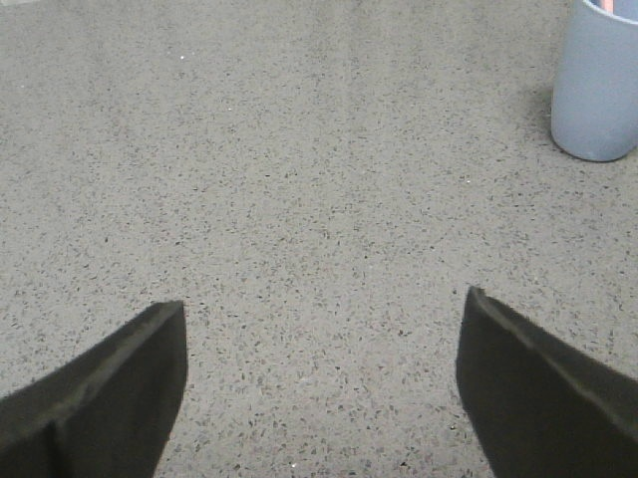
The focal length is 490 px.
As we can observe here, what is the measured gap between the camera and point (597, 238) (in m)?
0.296

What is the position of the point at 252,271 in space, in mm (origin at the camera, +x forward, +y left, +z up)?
(298, 41, -33)

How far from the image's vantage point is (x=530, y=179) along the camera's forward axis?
0.331 metres

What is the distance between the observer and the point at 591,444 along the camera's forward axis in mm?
69

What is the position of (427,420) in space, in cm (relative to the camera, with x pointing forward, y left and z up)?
(23.3, -5.1, -9.7)

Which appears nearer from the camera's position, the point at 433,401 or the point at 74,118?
the point at 433,401

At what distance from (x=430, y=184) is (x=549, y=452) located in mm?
266

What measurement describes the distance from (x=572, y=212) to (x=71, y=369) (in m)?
0.306

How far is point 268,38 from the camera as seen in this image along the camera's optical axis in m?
0.484

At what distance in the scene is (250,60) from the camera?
46.0 cm

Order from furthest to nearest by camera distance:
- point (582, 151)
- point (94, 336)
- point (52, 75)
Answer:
point (52, 75), point (582, 151), point (94, 336)

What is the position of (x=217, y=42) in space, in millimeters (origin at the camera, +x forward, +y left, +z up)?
(486, 101, 173)

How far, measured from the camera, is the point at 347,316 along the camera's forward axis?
0.273 m

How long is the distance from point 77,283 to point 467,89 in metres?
0.324

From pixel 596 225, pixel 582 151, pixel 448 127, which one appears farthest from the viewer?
pixel 448 127

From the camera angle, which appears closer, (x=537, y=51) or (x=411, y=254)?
(x=411, y=254)

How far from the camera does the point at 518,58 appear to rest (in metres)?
0.429

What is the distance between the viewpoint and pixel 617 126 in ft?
1.009

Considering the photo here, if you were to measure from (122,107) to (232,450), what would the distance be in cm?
30.9

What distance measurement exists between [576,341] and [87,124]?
387mm

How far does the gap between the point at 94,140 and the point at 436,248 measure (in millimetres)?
281

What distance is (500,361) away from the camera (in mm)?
94

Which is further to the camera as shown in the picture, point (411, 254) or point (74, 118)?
point (74, 118)
